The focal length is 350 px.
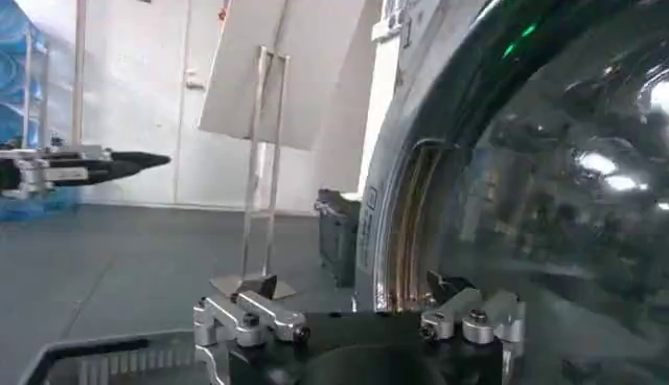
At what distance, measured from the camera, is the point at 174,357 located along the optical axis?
2.146 ft

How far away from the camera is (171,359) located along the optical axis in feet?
2.143
